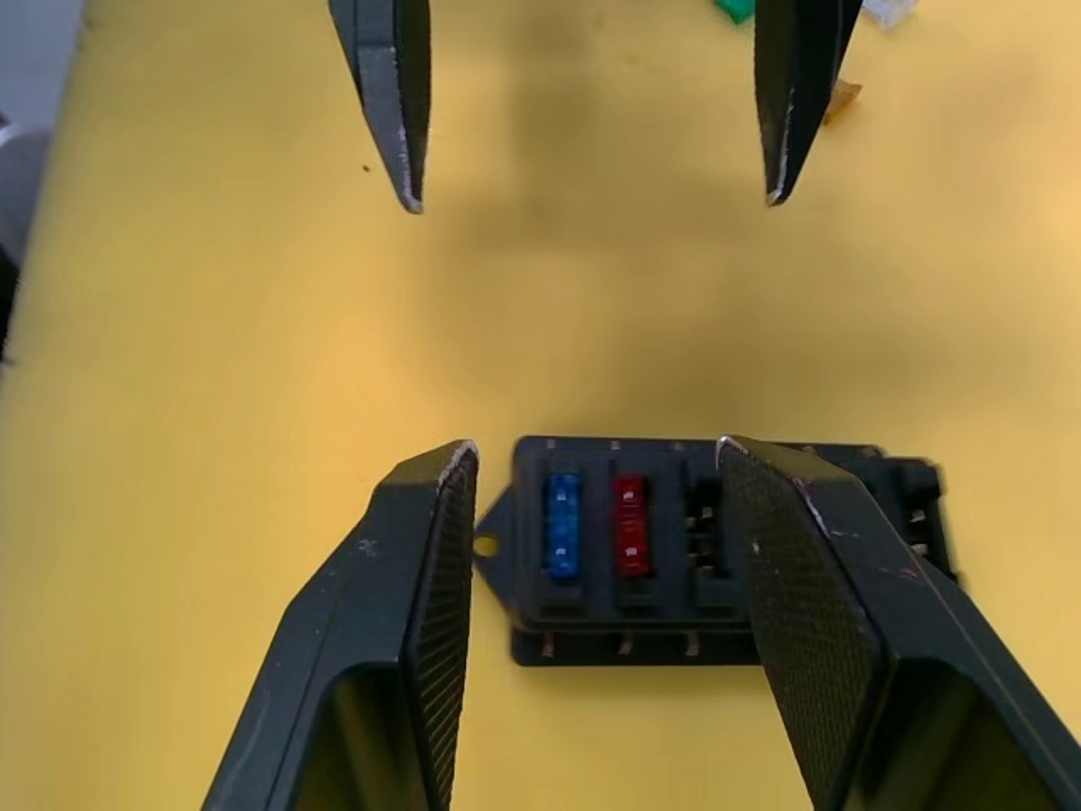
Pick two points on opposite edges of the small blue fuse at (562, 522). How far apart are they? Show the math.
Real size ~ 2.1 cm
Opposite edges: (562, 473), (562, 580)
Size in the image = 580 - 473 = 107 px
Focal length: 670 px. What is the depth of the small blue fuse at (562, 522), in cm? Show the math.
Depth = focal length * real size / size in the image = 670 * 2.1 / 107 = 13.1 cm
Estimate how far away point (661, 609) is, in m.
0.131
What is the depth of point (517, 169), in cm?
19.1
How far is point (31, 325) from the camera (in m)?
0.163
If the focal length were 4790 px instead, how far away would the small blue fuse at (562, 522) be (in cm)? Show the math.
Depth = focal length * real size / size in the image = 4790 * 2.1 / 107 = 94.0 cm
